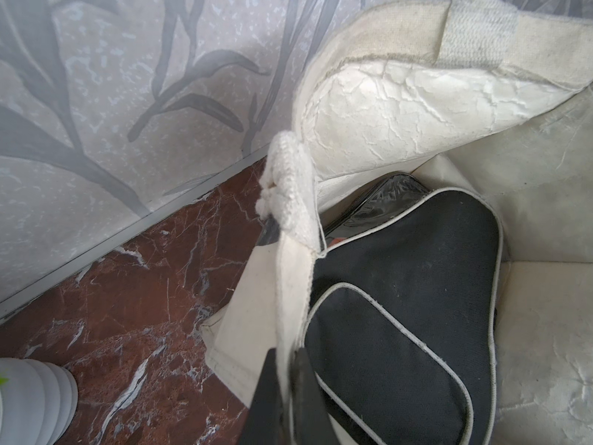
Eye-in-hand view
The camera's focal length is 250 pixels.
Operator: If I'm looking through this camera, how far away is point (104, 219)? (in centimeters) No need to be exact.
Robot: 38 cm
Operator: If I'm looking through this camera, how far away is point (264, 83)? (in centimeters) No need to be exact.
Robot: 38 cm
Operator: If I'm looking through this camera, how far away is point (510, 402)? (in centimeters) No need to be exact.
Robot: 22 cm
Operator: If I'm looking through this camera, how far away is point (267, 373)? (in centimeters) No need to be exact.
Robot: 8 cm
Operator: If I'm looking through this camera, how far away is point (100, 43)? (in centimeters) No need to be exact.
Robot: 23 cm
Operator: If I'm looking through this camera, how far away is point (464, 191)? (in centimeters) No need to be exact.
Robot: 29 cm
